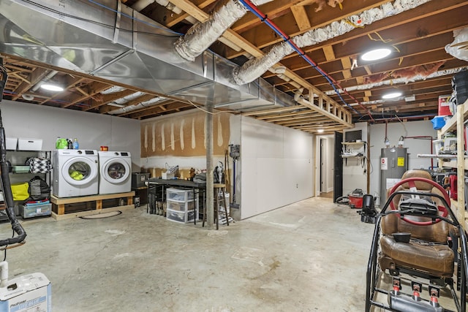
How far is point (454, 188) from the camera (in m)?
3.068
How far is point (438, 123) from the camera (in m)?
3.906
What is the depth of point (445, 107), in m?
3.713
